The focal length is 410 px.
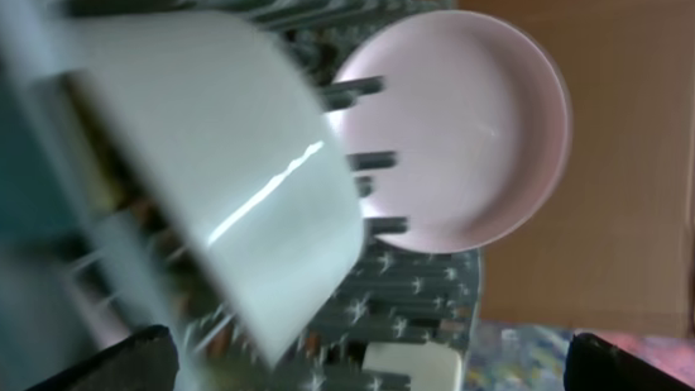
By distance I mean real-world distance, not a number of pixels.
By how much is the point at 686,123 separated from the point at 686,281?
285 millimetres

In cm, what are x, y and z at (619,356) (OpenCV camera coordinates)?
(5.2, 3.1, 7.5)

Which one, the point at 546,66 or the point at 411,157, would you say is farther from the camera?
the point at 411,157

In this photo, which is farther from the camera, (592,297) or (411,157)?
(592,297)

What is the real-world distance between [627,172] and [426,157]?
571 millimetres

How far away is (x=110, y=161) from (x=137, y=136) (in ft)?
0.038

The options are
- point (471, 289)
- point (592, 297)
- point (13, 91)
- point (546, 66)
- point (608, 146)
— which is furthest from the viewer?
point (592, 297)

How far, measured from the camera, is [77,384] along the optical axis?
0.220ft

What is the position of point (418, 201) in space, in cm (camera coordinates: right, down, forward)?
(6.0, 0.5, 34.1)

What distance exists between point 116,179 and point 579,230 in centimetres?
83.3

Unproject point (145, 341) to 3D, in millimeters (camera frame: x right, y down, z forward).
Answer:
(-41, 30, 86)

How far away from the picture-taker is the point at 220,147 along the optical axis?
91 millimetres

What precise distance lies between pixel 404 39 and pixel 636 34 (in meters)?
0.589

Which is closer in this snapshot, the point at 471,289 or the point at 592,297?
the point at 471,289

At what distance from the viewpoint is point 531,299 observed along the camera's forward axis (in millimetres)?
829

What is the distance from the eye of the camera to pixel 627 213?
2.348 feet

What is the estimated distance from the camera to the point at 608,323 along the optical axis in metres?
0.773

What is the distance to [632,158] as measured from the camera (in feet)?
2.274

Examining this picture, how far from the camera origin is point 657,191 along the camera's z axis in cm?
68.7

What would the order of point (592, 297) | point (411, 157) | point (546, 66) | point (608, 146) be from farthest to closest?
point (592, 297)
point (608, 146)
point (411, 157)
point (546, 66)

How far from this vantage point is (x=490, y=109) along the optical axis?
0.314 metres

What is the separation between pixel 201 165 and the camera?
0.287 feet

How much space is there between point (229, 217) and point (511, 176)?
28.5 centimetres
